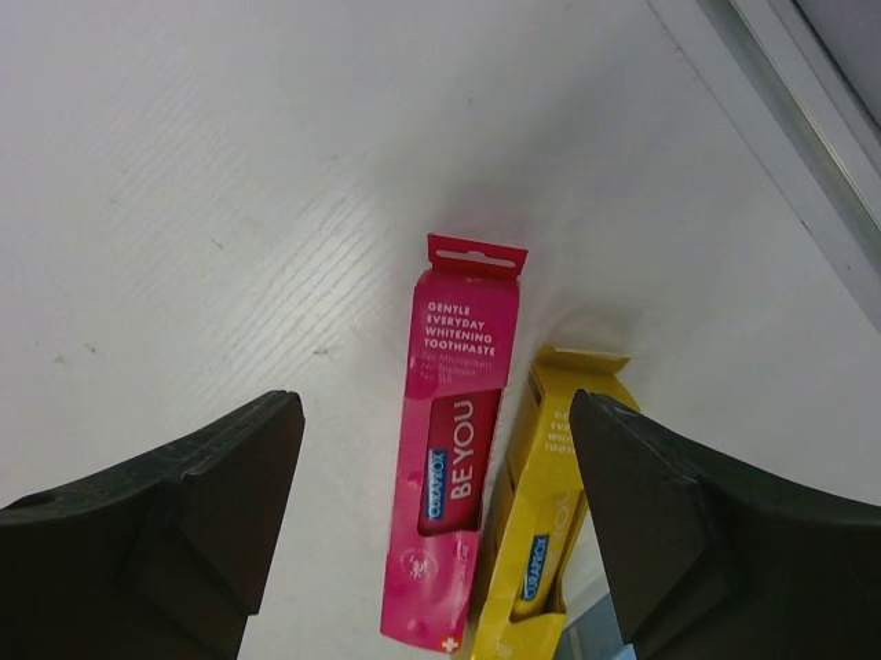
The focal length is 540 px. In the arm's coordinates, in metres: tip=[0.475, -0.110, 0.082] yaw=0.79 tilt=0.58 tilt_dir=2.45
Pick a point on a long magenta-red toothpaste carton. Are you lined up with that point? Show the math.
Long magenta-red toothpaste carton: at (465, 296)
Spot straight below the gripper: (435, 349)
Offset right in the image: about 0.011 m
Offset up in the image: about 0.019 m
Image right, in the arm's axes = (cos(yaw), sin(yaw)) = (cos(0.79), sin(0.79)) = (0.704, 0.710)
Image up, in the arm's axes = (-sin(yaw), cos(yaw)) = (-0.710, 0.704)
Move = offset right * image right + offset up * image up = 0.011 * (0.704, 0.710) + 0.019 * (-0.710, 0.704) = (-0.006, 0.021) m
Goal = tip + move = (0.475, -0.110) + (-0.006, 0.021) = (0.469, -0.089) m
Length of the move = sqrt((-0.006)^2 + 0.021^2) = 0.022 m
Lined up (within 0.02 m)? 0.022 >= 0.02, so no
